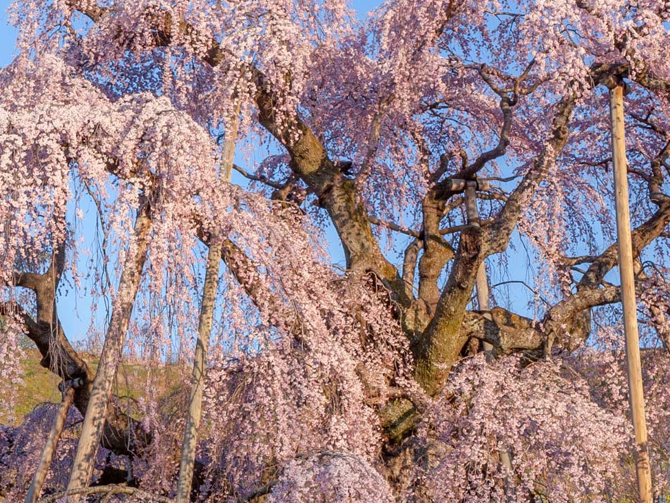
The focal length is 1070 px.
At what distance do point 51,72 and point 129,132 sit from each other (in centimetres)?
209

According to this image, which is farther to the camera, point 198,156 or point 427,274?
point 427,274

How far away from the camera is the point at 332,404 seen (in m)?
8.57

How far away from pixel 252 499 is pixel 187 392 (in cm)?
103

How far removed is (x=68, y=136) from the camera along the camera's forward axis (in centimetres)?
766

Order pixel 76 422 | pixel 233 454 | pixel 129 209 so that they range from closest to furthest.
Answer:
pixel 129 209, pixel 233 454, pixel 76 422

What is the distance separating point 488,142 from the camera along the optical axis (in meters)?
12.3

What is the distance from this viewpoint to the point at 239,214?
8268mm

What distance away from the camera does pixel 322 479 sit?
712 cm

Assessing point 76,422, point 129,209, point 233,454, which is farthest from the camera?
point 76,422

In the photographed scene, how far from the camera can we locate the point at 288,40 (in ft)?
30.5

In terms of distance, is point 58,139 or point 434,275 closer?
point 58,139

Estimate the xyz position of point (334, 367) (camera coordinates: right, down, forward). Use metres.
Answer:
(-0.01, 0.91, 8.32)

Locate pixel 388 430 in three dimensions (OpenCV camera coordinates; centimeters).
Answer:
(48, 164, 975)

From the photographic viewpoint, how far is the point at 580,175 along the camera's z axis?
38.5 feet

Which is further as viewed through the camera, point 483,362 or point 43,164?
point 483,362

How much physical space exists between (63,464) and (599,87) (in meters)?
6.36

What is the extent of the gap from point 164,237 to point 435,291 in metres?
4.33

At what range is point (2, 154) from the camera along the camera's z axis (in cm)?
743

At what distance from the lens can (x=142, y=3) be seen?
9542 mm

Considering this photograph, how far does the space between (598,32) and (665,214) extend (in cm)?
218

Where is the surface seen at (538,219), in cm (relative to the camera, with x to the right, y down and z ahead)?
(197, -31, 1041)

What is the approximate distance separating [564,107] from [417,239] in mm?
2499
